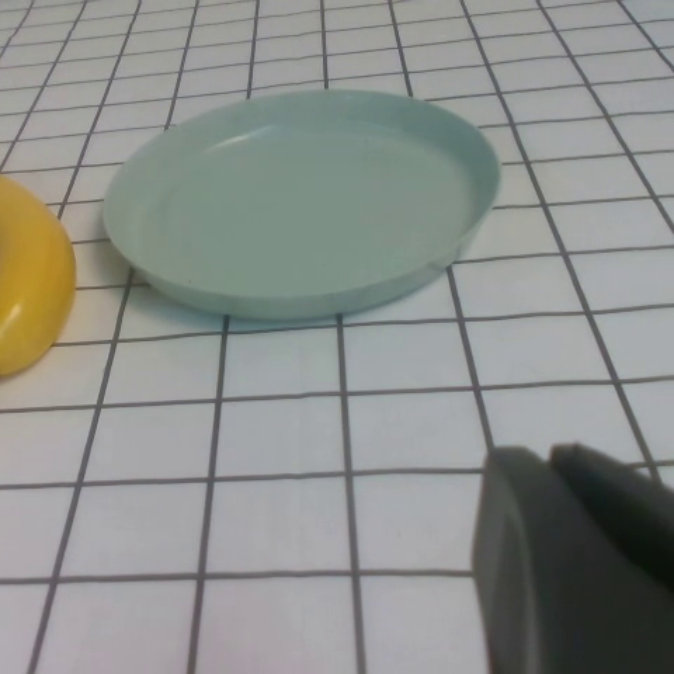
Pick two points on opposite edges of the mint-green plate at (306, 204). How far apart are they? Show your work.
Actual size ≈ 19.9 cm
Edges: (105, 227), (498, 183)
Apparent size = √((498 - 105)² + (227 - 183)²) = 395 px
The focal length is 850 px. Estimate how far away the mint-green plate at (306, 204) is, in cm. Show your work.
Depth = focal length · actual size / apparent size = 850 · 19.9 / 395 = 42.8 cm
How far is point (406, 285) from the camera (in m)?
0.385
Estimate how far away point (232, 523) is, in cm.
30.6
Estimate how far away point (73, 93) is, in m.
0.655
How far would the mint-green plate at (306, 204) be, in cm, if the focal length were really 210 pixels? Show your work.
Depth = focal length · actual size / apparent size = 210 · 19.9 / 395 = 10.6 cm
